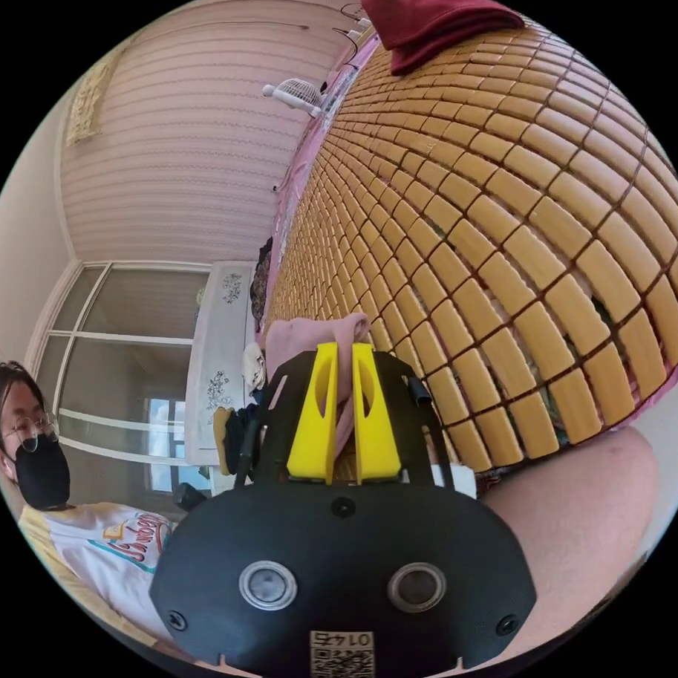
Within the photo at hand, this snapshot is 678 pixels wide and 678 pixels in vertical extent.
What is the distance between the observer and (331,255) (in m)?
0.334

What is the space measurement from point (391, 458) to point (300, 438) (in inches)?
1.25

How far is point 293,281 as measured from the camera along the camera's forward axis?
0.586m

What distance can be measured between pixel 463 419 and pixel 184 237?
235.9 centimetres

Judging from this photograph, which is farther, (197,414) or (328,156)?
(197,414)

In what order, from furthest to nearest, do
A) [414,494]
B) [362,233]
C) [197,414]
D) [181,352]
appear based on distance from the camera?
[181,352], [197,414], [362,233], [414,494]

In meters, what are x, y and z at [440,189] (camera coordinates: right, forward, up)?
(0.085, 0.137, 0.127)

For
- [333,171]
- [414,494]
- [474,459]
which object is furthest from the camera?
[333,171]

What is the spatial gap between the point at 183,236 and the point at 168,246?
8.13 inches

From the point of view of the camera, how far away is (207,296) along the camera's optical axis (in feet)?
5.298

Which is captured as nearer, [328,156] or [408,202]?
[408,202]

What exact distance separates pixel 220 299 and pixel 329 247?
1.651m

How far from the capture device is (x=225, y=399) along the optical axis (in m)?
1.257

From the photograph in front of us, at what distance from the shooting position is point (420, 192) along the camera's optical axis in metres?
0.158

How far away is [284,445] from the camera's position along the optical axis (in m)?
0.064

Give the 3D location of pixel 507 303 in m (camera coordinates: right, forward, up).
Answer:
(0.099, 0.098, 0.022)

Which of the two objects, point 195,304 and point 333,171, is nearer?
point 333,171

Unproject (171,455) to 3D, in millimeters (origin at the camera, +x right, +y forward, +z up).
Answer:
(-1196, 1053, -812)

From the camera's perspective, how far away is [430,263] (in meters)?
0.152

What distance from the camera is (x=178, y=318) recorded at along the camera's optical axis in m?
1.857

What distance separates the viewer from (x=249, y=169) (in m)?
1.316

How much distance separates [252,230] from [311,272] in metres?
1.780

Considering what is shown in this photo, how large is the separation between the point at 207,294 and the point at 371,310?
1886 mm
